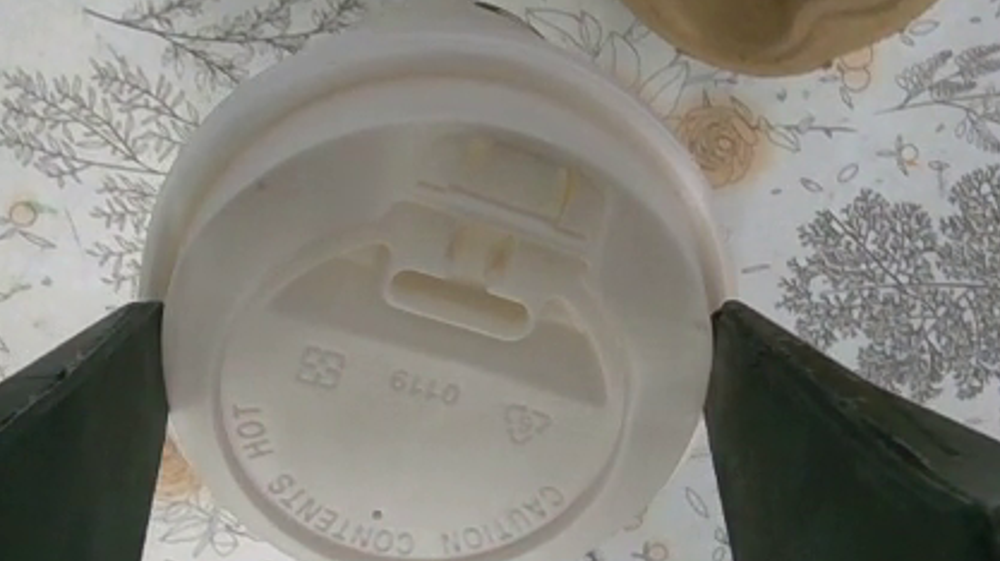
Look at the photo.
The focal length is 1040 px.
- grip width for the lid at pixel (449, 269): 3.2 inches.
- depth of the lid at pixel (449, 269): 5.4 inches.
